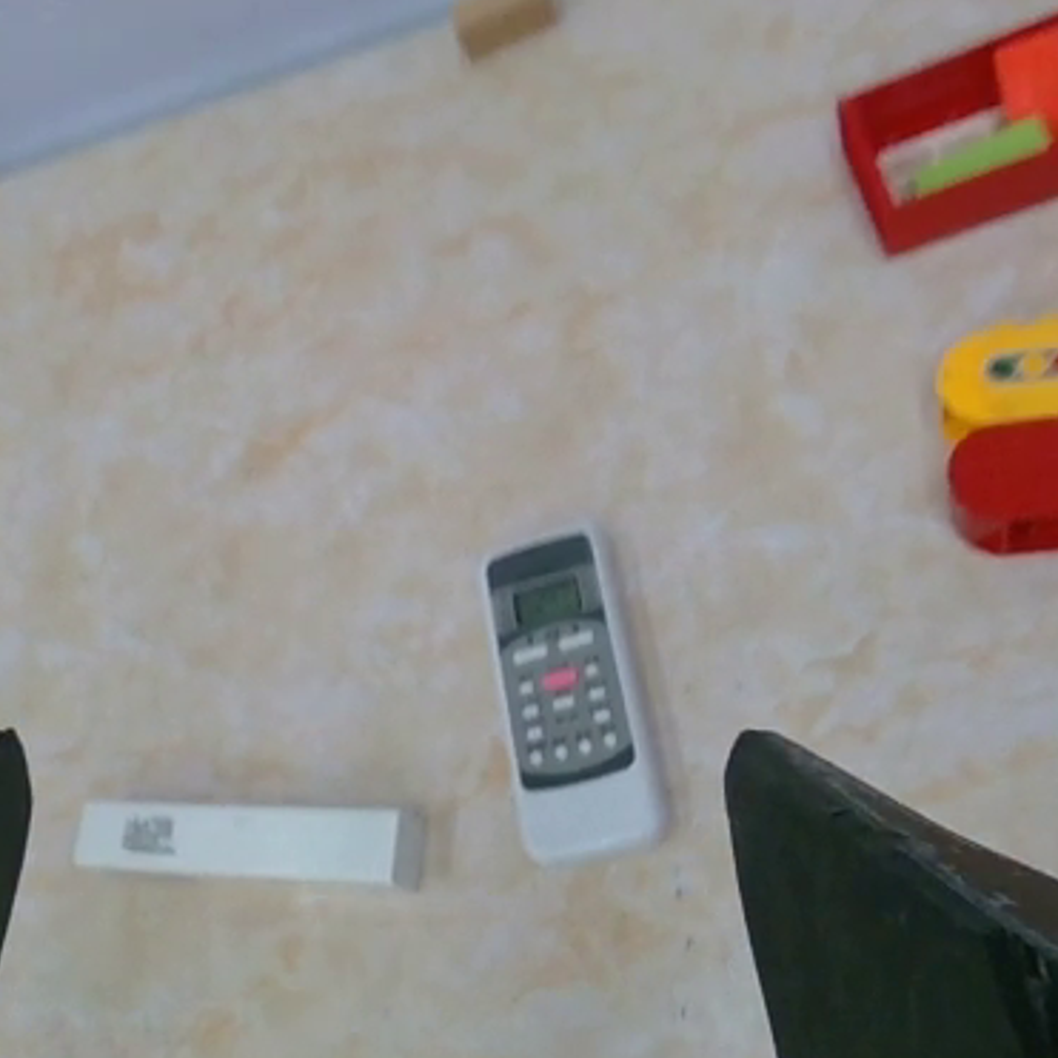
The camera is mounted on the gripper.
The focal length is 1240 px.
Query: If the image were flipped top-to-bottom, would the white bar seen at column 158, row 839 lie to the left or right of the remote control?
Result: left
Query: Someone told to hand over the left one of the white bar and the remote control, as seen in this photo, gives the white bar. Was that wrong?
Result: no
